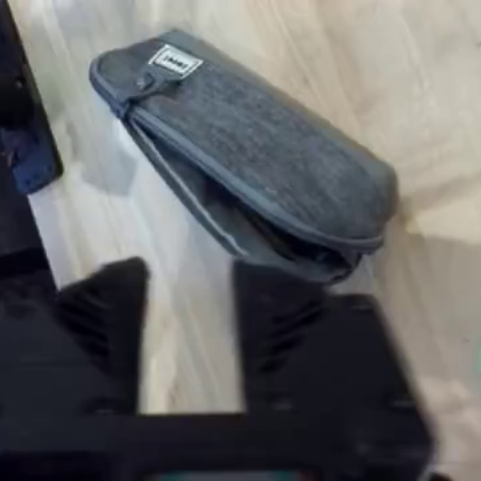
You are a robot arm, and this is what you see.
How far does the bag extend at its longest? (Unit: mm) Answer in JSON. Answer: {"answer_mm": 218}
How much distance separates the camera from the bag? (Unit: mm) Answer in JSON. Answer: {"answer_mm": 264}
